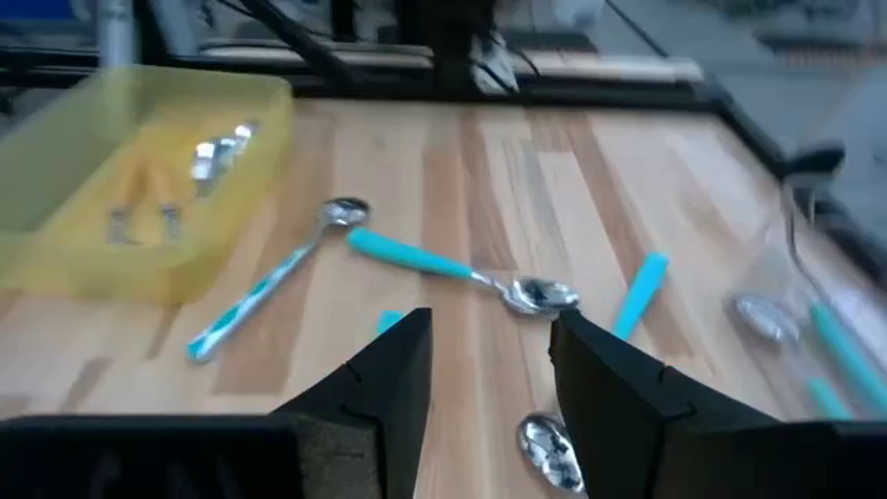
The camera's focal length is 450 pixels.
Input: In this picture, how far from the camera is the spoon located at column 343, row 209, in inches? Round it. Answer in a sentence.
Output: That's 16in.
Input: In this picture, how far from the camera is the teal-and-white patterned handle located at column 201, row 347, in inches? Round it. Answer in a sentence.
Output: That's 12in.
Input: Compute the x-y correction (gripper frame, no approach) needed to point the gripper at the teal-and-white patterned handle located at column 201, row 347. Give it in inches. Round it. Answer in a sentence.
Output: Shift 7in to the left and 4in down.
Input: Please say if the spoon located at column 343, row 209 is on the left or right of the tool. Answer in a sentence.
Output: For the spoon located at column 343, row 209, it's left.
